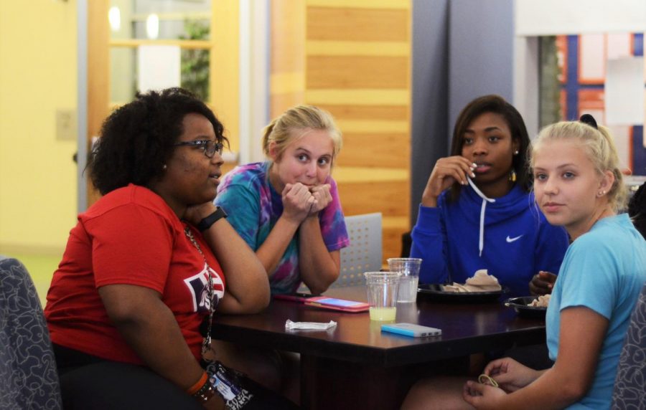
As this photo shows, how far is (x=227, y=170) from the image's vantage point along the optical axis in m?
8.50

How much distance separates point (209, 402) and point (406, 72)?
483 centimetres

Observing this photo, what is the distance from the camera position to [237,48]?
867 centimetres

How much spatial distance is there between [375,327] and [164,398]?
0.51 m

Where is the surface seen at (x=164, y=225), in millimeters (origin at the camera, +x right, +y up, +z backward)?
(-330, -43, -3135)

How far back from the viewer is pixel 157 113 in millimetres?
3369

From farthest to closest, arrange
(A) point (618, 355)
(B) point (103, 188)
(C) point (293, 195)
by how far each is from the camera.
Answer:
(C) point (293, 195), (B) point (103, 188), (A) point (618, 355)

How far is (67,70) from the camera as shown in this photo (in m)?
8.33

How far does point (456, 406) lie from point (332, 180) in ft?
4.92

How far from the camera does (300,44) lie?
307 inches

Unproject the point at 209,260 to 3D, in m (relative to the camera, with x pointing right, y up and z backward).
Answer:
(-0.27, -0.13, -3.54)

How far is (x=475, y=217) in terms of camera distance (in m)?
4.59

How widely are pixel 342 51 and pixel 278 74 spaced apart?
83cm

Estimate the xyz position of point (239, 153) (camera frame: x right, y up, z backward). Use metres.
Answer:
(-0.48, 0.30, -8.65)

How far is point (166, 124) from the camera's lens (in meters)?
3.35

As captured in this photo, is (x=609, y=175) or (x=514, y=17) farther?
(x=514, y=17)

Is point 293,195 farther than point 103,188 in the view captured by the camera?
Yes

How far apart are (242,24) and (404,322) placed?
5.53m

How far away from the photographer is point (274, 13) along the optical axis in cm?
858

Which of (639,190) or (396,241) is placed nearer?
(639,190)

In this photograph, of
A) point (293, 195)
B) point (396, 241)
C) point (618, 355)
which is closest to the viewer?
point (618, 355)

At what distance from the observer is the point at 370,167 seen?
7.83 metres

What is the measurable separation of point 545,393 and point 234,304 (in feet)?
3.13
